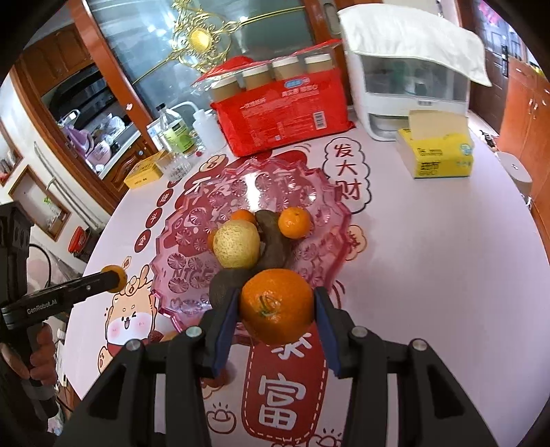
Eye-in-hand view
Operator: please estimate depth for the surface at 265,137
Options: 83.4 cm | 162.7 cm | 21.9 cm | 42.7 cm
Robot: 42.7 cm
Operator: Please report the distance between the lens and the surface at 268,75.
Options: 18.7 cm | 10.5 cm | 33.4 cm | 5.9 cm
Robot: 33.4 cm
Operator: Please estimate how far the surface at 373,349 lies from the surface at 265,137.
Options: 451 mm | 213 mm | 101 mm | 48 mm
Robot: 451 mm
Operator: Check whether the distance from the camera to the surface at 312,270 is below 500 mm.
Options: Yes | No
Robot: Yes
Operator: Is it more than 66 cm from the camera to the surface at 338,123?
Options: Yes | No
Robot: No
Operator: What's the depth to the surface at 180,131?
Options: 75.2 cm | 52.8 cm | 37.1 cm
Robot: 52.8 cm
